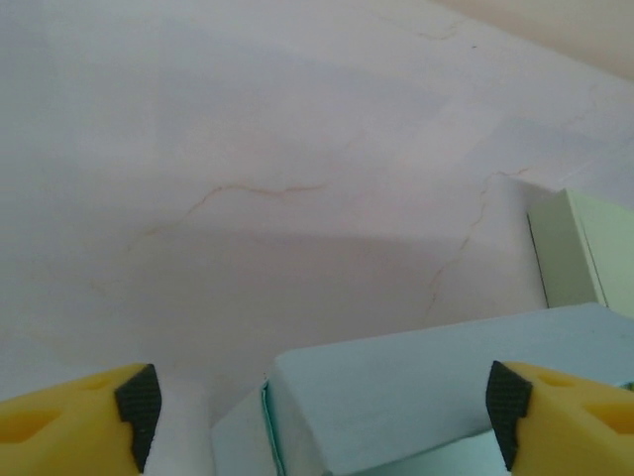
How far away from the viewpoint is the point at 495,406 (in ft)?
0.296

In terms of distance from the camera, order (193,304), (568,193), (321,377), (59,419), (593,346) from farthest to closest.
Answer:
1. (568,193)
2. (193,304)
3. (593,346)
4. (321,377)
5. (59,419)

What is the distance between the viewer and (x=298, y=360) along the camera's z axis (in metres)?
0.111

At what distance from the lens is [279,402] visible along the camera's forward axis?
0.108m

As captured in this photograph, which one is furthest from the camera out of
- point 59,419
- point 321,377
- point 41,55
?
point 41,55

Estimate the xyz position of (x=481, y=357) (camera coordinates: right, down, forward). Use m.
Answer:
(0.053, 0.039, 0.125)

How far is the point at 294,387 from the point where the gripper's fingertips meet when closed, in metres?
0.012

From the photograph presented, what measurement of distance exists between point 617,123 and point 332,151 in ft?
1.423

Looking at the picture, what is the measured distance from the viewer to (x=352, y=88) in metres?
0.323

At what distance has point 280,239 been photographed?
23.8 cm

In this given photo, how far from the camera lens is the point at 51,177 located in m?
0.202

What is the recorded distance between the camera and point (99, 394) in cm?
7.4

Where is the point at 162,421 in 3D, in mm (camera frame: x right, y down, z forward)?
(-70, 84, 175)

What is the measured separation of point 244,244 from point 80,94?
0.430ft

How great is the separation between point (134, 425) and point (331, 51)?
325 millimetres

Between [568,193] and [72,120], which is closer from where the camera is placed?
[72,120]

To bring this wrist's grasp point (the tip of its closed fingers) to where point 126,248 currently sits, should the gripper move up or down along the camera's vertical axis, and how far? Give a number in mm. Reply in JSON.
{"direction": "up", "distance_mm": 29}

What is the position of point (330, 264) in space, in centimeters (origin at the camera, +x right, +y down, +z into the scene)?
(0.8, 1.7, 24.4)

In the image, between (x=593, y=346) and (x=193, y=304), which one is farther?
(x=193, y=304)

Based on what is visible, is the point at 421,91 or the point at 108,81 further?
the point at 421,91

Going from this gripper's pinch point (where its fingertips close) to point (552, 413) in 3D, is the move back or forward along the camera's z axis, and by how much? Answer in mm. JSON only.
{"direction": "back", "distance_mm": 24}

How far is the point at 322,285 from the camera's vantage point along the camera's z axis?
0.236 metres

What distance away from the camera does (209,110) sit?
25.8cm

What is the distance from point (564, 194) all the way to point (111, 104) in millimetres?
332

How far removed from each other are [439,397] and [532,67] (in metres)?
0.490

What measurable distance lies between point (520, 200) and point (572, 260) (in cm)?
7.6

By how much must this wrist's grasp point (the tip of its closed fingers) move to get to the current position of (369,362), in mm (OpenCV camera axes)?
(14, 2, 20)
